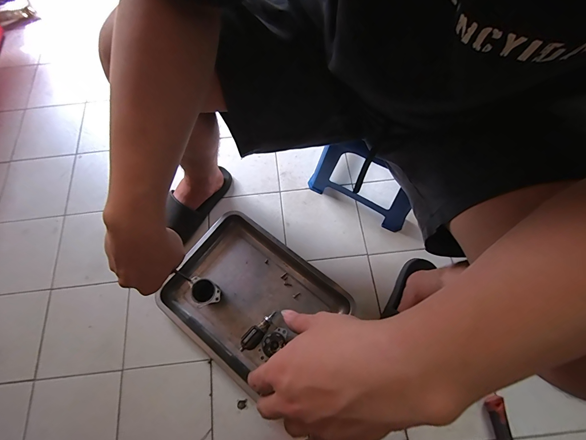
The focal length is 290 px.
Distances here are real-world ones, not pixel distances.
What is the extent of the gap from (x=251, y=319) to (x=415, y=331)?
0.548 m

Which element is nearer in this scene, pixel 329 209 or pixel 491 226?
pixel 491 226

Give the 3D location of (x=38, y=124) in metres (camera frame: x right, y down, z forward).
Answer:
(-0.789, -0.297, 0.849)

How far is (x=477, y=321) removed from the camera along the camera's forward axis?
0.172 metres

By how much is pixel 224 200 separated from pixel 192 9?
568 millimetres

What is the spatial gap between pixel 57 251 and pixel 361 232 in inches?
30.87

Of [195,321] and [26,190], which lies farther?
[26,190]

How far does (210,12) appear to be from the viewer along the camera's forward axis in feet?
0.787

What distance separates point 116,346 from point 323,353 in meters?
0.652

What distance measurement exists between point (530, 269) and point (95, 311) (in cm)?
80.8

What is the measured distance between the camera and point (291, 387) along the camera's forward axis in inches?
8.33

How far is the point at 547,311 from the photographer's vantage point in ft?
0.556

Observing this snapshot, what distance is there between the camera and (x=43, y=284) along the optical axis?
69.4 centimetres

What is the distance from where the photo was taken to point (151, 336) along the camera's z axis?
65.9 cm

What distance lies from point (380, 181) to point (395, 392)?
0.684 meters

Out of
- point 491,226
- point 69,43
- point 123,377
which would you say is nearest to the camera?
point 491,226

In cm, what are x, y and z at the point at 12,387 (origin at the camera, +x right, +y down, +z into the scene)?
(-62.8, 37.4, 62.5)

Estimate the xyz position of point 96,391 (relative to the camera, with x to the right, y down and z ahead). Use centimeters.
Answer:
(-43.3, 37.4, 62.2)

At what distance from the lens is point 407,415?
0.549 feet

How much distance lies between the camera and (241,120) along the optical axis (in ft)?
1.458

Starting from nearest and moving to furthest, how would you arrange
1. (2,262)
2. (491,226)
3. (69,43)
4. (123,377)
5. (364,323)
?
(364,323) → (491,226) → (123,377) → (2,262) → (69,43)

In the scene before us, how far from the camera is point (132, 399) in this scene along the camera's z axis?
0.621m
